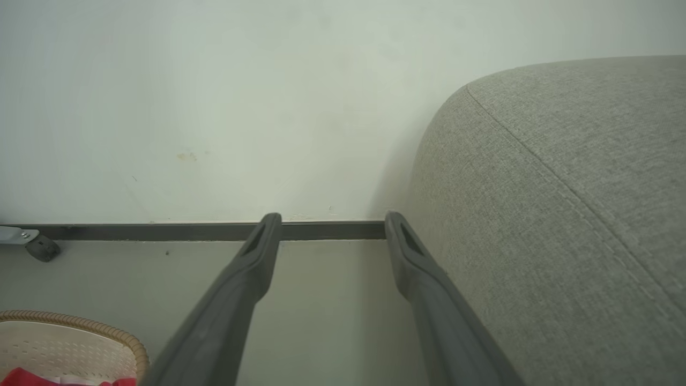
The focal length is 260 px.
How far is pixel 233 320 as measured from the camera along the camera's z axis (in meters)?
0.070

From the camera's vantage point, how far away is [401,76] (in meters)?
0.346

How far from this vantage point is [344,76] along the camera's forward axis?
0.352 m

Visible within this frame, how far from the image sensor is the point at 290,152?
1.420ft

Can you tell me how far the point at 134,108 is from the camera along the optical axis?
0.398m

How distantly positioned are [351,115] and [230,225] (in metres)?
0.344

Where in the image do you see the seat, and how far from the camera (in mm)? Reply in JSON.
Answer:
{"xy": [563, 214], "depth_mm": 117}

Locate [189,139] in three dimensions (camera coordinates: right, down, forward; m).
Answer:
(-0.255, -0.121, 0.428)

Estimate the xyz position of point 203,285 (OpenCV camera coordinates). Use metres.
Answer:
(-0.267, 0.138, 0.490)

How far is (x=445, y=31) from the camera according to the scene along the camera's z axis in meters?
0.309

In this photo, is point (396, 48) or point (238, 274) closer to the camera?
point (238, 274)

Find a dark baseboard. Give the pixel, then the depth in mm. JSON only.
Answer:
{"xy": [161, 231], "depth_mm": 571}

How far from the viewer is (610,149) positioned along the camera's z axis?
0.122 m

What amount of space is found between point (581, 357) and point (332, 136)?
37.7 cm

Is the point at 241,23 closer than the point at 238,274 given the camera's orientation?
No

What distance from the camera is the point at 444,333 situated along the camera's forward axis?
0.064 m

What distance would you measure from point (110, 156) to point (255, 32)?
362 mm

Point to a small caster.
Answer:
(43,247)

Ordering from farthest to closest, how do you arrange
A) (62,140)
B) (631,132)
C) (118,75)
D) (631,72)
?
(62,140)
(118,75)
(631,72)
(631,132)

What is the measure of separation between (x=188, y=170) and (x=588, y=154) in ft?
1.738
